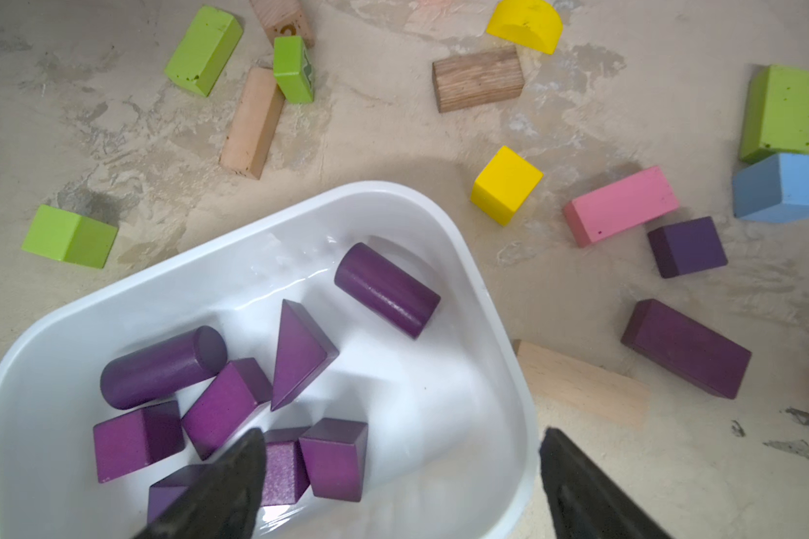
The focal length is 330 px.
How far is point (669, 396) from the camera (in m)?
0.203
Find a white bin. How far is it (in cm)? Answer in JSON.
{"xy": [376, 187], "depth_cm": 16.8}
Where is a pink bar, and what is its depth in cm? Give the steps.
Location: (620, 205)
Edge pixels: (611, 184), (629, 228)
Size in pixels = √((629 - 611)² + (228 - 184)²) = 48 px
True size ≈ 2.9 cm
Depth = focal length × true size / size in pixels = 330 × 2.9 / 48 = 19.9 cm
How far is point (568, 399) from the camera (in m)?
0.193
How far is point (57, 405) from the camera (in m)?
0.185
